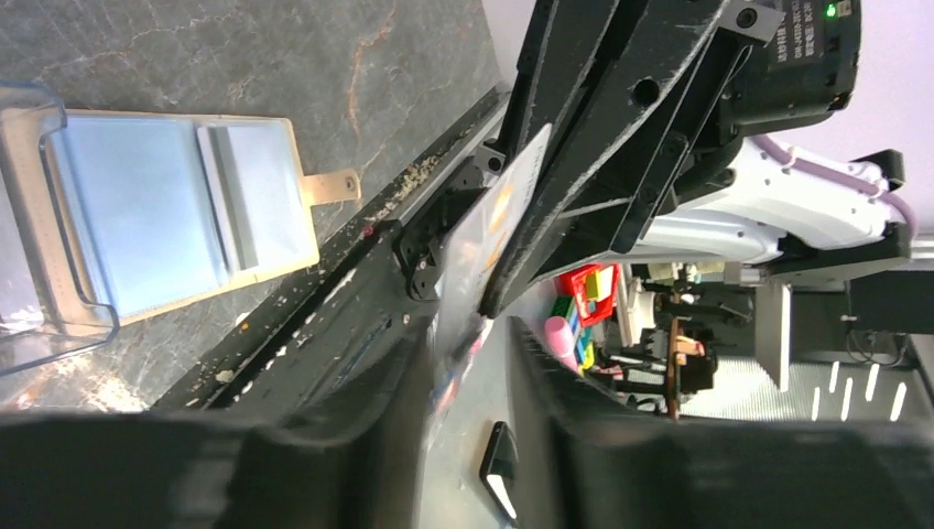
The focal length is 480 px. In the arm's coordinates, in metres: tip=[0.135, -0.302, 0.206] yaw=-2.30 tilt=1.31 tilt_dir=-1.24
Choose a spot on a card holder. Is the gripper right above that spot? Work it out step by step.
Card holder: at (165, 209)
Going straight down, the gripper lands at: (129, 326)
Error right in the picture ~ 0.009 m
Error up in the picture ~ 0.062 m
Picture right, in the arm's axes = (cos(yaw), sin(yaw)) = (cos(-2.30), sin(-2.30)) = (-0.666, -0.746)
Picture up, in the arm's axes = (-sin(yaw), cos(yaw)) = (0.746, -0.666)
Move = error right * picture right + error up * picture up = 0.009 * (-0.666, -0.746) + 0.062 * (0.746, -0.666) = (0.040, -0.048) m
Goal = tip + move = (0.135, -0.302) + (0.040, -0.048) = (0.175, -0.350) m
Length of the move = sqrt(0.040**2 + (-0.048)**2) = 0.062 m
Lined up (within 0.02 m)? 0.062 >= 0.02, so no
